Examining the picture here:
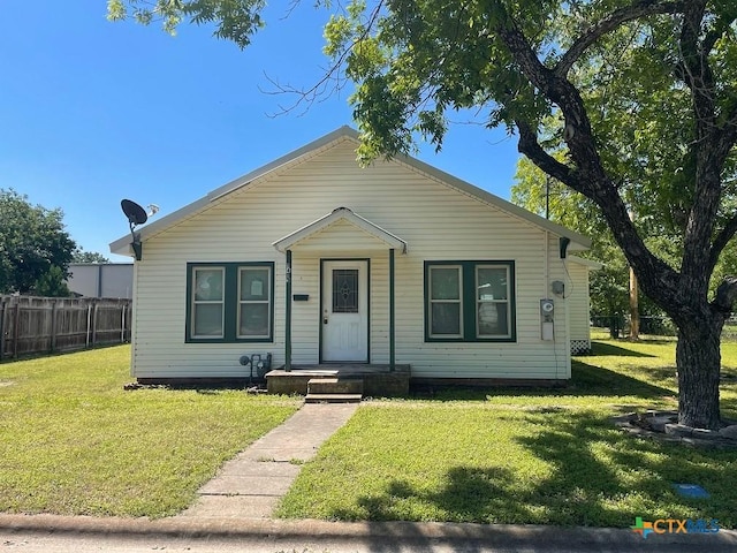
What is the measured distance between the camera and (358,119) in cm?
689

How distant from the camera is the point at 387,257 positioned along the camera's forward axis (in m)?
10.6

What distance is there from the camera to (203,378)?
35.3 feet

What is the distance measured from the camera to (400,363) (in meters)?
10.5

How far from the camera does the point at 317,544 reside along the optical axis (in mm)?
3686

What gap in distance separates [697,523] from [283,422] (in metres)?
4.94

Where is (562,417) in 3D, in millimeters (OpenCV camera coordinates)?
(2773, 2016, 7551)

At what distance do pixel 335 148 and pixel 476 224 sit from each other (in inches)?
130

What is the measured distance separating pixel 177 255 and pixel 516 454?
8.01 metres

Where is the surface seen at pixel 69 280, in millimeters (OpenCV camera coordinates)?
(-20803, 281, 36781)

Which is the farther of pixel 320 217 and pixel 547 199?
pixel 547 199

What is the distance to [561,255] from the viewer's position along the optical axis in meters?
10.4

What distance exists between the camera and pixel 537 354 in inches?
407

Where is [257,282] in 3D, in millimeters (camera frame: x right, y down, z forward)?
(-2302, 131, 10945)

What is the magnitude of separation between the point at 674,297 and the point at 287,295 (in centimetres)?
636

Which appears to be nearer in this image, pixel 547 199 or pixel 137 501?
pixel 137 501

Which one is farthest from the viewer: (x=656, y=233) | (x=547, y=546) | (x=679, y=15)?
(x=656, y=233)

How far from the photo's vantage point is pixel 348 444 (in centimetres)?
597

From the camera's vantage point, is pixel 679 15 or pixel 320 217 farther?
pixel 320 217

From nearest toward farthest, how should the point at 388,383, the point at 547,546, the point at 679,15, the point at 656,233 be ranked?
1. the point at 547,546
2. the point at 679,15
3. the point at 388,383
4. the point at 656,233

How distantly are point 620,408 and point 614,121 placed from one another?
525 centimetres

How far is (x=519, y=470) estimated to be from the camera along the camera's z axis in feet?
16.3

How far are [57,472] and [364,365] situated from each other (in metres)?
6.10
